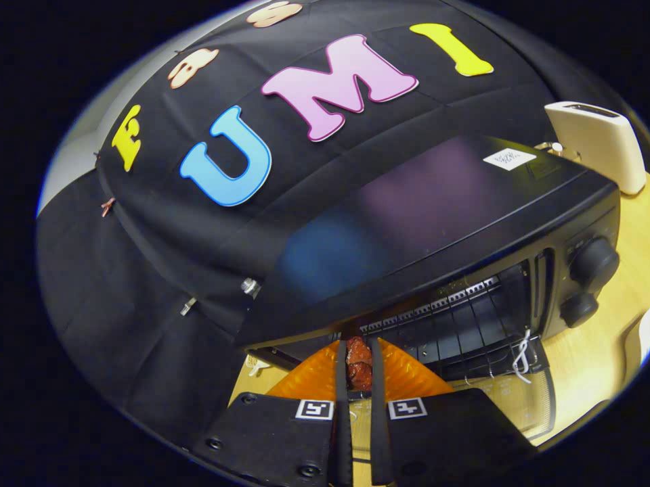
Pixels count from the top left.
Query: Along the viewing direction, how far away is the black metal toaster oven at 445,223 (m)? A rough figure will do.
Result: 0.12 m
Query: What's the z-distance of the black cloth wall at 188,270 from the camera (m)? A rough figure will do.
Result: 0.80 m
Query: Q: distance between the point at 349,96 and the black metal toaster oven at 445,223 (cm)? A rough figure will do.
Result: 55 cm
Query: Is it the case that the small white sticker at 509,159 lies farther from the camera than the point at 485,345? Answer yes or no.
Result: no
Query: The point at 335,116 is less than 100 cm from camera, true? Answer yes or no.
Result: yes
